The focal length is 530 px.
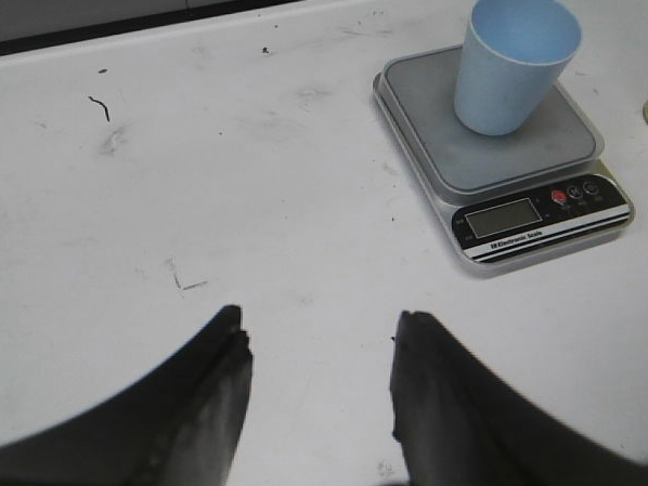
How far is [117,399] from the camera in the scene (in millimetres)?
80

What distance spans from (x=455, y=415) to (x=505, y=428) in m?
0.013

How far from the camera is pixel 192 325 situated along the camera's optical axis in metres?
0.362

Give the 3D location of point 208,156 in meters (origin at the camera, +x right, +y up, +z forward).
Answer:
(-0.094, 0.071, 0.433)

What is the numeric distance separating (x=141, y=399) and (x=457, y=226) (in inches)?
13.03

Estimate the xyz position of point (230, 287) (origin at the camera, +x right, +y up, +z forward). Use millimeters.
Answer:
(-66, -31, 377)

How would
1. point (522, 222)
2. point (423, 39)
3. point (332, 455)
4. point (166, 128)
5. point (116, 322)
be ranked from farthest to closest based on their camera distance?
point (423, 39), point (166, 128), point (522, 222), point (116, 322), point (332, 455)

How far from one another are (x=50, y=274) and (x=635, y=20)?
601 mm

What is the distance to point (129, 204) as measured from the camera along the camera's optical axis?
408mm

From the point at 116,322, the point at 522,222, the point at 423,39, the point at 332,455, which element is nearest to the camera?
the point at 332,455

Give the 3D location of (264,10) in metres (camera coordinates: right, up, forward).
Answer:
(-0.059, 0.232, 0.526)

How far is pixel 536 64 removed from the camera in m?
0.328

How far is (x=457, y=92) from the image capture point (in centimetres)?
39.9

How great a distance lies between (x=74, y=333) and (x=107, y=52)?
10.65 inches

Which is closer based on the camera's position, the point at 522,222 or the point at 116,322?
the point at 116,322

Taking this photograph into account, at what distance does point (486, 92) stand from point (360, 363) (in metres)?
0.204

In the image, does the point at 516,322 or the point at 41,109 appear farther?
the point at 41,109

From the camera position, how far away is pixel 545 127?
41.6 centimetres

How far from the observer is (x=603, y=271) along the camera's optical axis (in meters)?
0.397

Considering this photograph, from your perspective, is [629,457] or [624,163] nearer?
[629,457]

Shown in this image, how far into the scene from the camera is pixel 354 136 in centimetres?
45.1

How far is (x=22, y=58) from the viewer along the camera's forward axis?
478 millimetres

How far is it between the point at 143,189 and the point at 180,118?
77 millimetres
